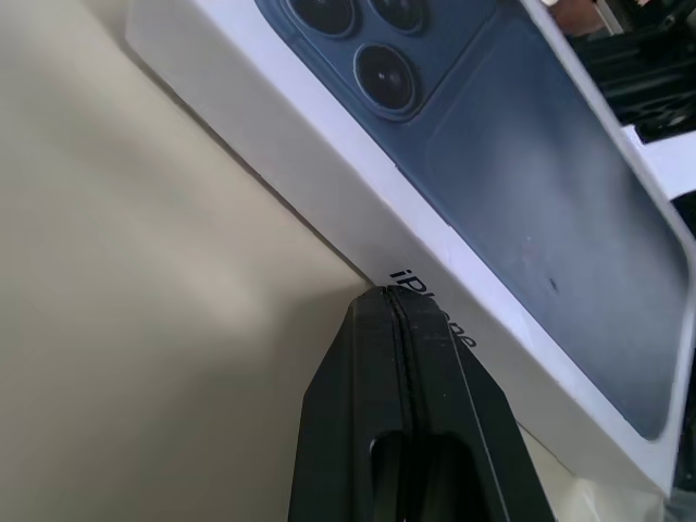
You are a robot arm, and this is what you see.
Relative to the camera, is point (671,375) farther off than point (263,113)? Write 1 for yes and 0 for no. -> 1
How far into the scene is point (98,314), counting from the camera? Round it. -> Somewhere near 0.07 meters.
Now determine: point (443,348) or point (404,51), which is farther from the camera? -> My answer is point (404,51).
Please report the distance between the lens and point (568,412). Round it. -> It's 0.10 meters away.
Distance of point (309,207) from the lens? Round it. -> About 0.09 meters from the camera.
